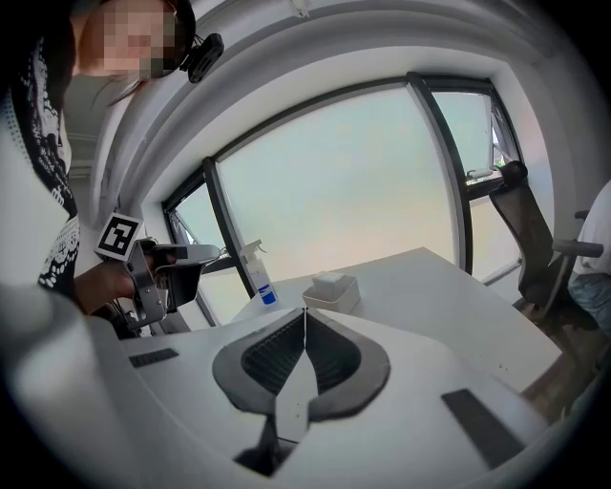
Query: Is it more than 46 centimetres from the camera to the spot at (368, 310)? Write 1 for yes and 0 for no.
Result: 0
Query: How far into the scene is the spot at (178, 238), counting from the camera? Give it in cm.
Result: Roughly 133.1 centimetres from the viewpoint.
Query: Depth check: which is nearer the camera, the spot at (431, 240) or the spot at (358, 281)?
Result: The spot at (358, 281) is the nearer one.
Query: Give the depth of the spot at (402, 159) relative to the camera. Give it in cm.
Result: That's 73.5 centimetres.
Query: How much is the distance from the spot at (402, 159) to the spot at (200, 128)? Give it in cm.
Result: Just about 126.6 centimetres.
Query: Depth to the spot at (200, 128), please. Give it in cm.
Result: It's roughly 62.9 centimetres from the lens.
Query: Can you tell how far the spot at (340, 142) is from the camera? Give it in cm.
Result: Close to 80.1 centimetres.
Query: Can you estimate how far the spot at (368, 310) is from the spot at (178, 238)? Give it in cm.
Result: Just about 193.0 centimetres.
